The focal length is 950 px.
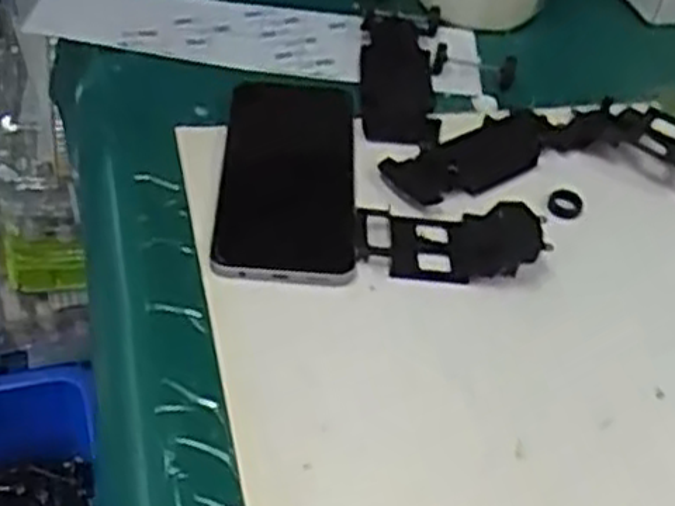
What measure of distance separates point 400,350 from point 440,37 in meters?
0.274

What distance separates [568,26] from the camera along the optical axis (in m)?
0.685

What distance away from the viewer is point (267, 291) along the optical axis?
1.556ft

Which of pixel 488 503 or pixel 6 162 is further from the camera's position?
pixel 6 162

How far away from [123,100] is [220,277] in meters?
0.173

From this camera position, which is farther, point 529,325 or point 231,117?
point 231,117

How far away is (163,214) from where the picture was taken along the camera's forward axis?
0.502 m

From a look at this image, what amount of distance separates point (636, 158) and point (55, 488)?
724 millimetres

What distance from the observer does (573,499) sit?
409mm

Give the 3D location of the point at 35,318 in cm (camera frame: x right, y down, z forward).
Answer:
(-30.8, 6.7, 95.8)

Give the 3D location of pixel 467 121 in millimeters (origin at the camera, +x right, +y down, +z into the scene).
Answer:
(80, -81, 590)

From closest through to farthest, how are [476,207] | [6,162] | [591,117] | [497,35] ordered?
[476,207] < [591,117] < [497,35] < [6,162]

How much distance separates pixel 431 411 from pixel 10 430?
0.682m

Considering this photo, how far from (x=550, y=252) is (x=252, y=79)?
0.731 feet

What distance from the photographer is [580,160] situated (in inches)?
22.70

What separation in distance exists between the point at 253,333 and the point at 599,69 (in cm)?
33.6

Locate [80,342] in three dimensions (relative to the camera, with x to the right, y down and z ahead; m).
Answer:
(-0.269, 0.094, 0.987)

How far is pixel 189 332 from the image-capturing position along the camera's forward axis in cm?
44.8

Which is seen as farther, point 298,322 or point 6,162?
point 6,162

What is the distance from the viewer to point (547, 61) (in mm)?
641

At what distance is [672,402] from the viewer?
45.2cm

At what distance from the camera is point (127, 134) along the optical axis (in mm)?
573

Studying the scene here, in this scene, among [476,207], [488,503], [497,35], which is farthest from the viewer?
[497,35]
